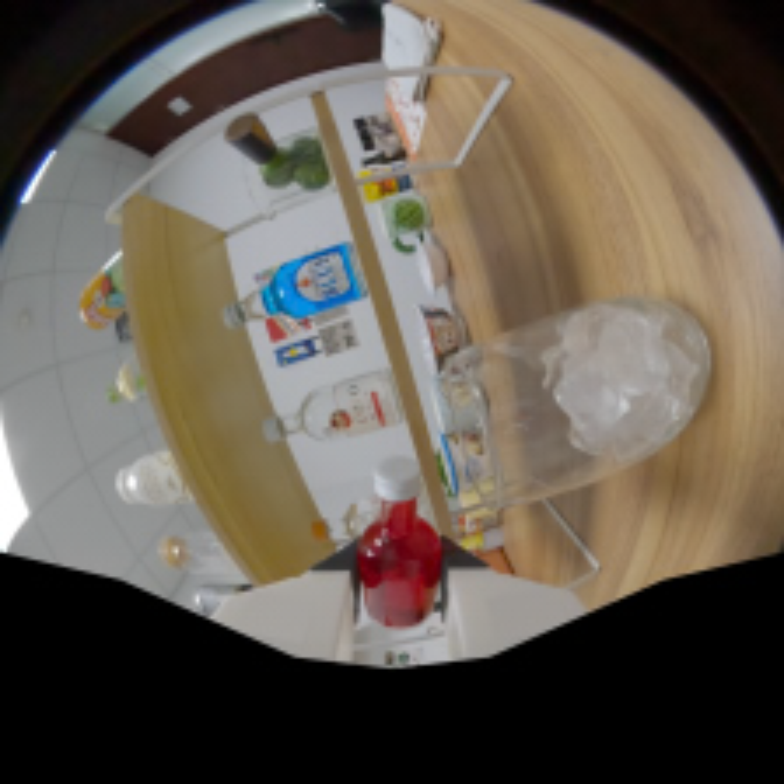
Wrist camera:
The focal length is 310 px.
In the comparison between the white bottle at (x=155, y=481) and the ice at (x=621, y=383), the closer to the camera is the ice.
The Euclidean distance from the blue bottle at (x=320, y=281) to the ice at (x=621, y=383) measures 15.9 centimeters.
